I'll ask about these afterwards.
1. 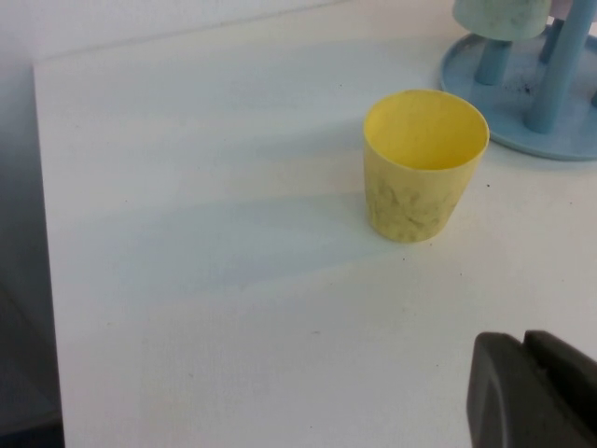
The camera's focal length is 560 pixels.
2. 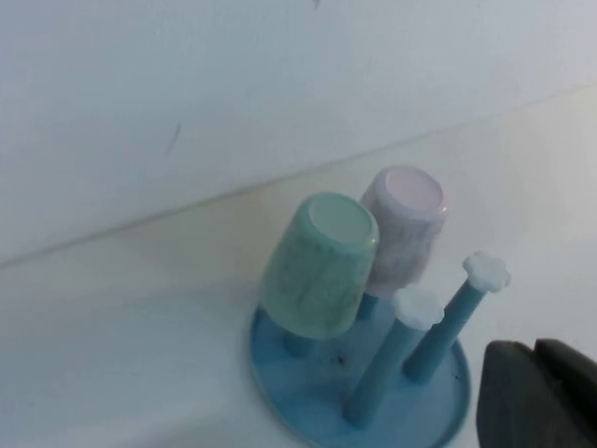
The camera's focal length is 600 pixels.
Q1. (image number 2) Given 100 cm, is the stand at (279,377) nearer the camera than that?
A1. yes

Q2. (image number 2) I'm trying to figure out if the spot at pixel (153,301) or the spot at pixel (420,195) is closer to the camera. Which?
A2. the spot at pixel (420,195)

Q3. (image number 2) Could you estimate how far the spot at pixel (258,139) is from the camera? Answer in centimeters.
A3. 59.1 cm

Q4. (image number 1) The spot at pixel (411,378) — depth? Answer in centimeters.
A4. 34.6 cm

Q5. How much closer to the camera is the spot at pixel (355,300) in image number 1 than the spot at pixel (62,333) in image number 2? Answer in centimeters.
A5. 9.9 cm

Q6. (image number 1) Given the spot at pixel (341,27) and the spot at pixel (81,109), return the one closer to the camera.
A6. the spot at pixel (81,109)

